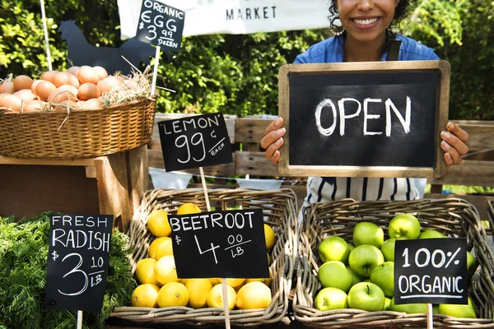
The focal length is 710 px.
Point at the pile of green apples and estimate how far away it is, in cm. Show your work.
Pixel: (375, 270)
Opposite edges: (319, 268), (472, 273)
Size in the image = √((472 − 319)² + (273 − 268)²) = 153 px
Physical size ≈ 35.0 cm
Depth = focal length × physical size ÷ size in the image = 710 × 35.0 ÷ 153 = 162.4 cm
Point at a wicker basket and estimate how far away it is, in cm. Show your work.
Pixel: (222, 200)
Opposite edges: (133, 269), (296, 236)
Size in the image = √((296 − 133)² + (269 − 236)²) = 166 px
Physical size ≈ 42.5 cm
Depth = focal length × physical size ÷ size in the image = 710 × 42.5 ÷ 166 = 181.8 cm
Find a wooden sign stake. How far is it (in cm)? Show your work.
Pixel: (155, 71)
Opposite edges: (151, 96), (158, 46)
Size in the image = √((158 − 151)² + (96 − 46)²) = 50 px
Physical size ≈ 13.0 cm
Depth = focal length × physical size ÷ size in the image = 710 × 13.0 ÷ 50 = 184.6 cm
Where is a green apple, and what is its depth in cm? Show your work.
Pixel: (459, 310)
Opposite edges: (439, 309), (474, 310)
Size in the image = √((474 − 439)² + (310 − 309)²) = 35 px
Physical size ≈ 7.5 cm
Depth = focal length × physical size ÷ size in the image = 710 × 7.5 ÷ 35 = 152.1 cm
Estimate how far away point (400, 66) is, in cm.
161.1
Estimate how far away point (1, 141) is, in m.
1.714
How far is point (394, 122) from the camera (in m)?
1.629
